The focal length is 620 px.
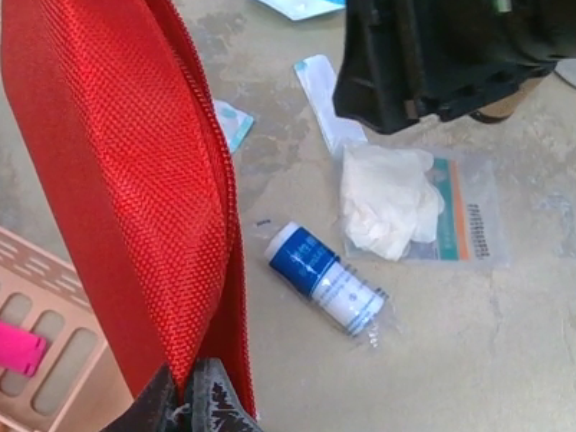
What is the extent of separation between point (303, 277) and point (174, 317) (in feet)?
0.898

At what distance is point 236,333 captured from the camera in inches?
5.82

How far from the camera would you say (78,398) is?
0.284 m

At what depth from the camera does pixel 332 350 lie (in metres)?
0.408

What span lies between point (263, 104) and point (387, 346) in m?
0.200

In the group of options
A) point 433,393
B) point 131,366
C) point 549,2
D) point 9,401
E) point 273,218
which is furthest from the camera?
point 273,218

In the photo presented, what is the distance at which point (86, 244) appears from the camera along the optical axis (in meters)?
0.151

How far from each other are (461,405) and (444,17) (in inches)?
9.97

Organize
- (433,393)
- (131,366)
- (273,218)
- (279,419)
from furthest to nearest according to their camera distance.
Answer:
(273,218)
(433,393)
(279,419)
(131,366)

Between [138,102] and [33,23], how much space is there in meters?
0.037

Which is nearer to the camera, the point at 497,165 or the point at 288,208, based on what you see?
the point at 288,208

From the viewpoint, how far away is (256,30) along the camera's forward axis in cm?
50.0

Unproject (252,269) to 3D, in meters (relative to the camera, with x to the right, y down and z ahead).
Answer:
(-0.025, 0.036, 0.419)

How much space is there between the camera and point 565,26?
0.763ft

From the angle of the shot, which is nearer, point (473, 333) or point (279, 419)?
point (279, 419)

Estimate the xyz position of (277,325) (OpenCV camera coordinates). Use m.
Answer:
(-0.007, 0.072, 0.406)

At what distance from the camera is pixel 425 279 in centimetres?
44.3

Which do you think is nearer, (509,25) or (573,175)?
(509,25)

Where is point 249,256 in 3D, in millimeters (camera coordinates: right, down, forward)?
(-27, 28, 423)

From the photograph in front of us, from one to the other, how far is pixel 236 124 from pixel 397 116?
174 mm

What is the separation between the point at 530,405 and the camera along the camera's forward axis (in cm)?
42.1

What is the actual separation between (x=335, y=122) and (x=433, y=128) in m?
0.078

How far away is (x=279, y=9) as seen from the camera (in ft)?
1.611
